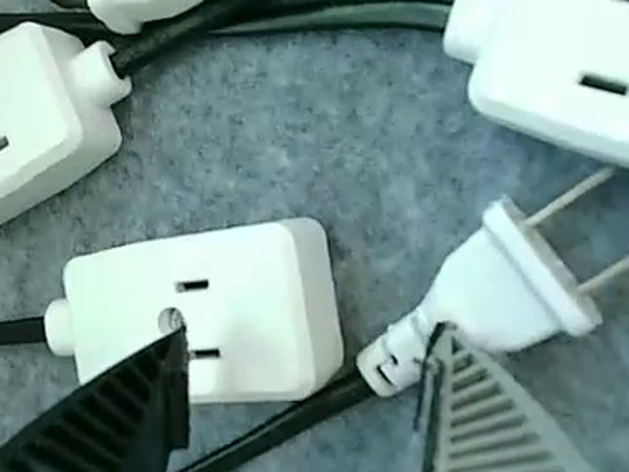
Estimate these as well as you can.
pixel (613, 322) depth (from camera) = 14.3 centimetres
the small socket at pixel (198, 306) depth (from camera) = 15.1 centimetres
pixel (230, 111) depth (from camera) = 16.5 centimetres
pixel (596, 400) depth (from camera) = 14.5 centimetres
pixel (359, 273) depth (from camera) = 15.8 centimetres
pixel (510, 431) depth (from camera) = 10.4 centimetres
